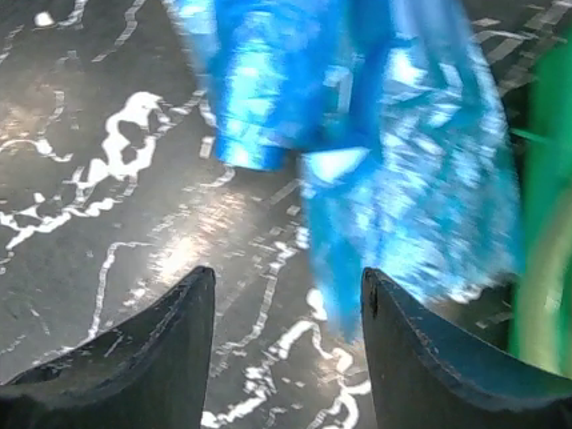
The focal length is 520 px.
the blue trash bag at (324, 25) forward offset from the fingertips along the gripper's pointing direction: 11 cm.
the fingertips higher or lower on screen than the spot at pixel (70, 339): Higher.
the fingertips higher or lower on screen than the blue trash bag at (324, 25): Lower.
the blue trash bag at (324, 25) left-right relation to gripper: Right.
